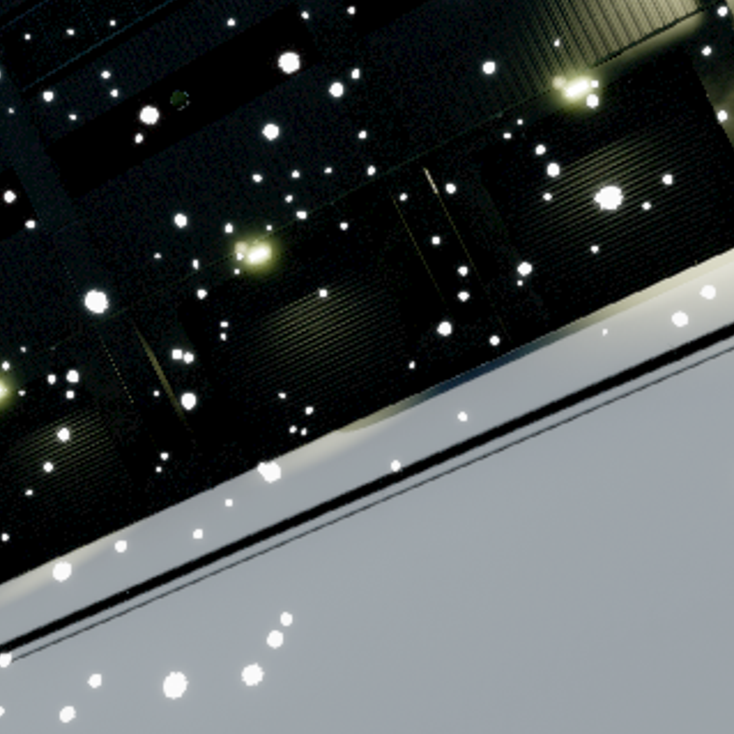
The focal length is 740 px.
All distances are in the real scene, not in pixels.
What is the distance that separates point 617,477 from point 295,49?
1236cm

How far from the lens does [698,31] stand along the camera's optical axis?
603 inches

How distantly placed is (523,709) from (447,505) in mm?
4742

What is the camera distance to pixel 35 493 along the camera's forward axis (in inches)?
776

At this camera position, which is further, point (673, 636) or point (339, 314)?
point (339, 314)

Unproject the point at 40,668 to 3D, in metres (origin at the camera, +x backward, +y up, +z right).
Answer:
(-12.26, -4.80, -5.30)

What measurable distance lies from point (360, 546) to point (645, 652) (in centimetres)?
532

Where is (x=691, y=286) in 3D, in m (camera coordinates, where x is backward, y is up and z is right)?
(-14.53, 1.64, 6.31)

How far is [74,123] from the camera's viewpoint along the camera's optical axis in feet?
56.7

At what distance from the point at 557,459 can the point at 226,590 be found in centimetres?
534

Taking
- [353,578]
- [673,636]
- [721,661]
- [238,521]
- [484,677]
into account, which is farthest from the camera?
[238,521]

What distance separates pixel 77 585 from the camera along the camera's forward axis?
50.4 feet

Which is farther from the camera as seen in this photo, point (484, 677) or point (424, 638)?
point (424, 638)

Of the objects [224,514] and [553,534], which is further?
[224,514]

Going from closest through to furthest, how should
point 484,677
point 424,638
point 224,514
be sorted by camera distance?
point 484,677 → point 424,638 → point 224,514

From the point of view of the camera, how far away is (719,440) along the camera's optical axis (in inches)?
329

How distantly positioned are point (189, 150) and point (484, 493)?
11.3 m

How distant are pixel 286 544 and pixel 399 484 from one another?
207cm

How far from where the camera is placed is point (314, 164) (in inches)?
662

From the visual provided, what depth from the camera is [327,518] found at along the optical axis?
1221 cm

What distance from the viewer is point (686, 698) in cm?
508

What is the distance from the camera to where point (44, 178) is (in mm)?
17427

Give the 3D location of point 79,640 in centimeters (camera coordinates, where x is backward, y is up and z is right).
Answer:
(-1268, -451, -484)
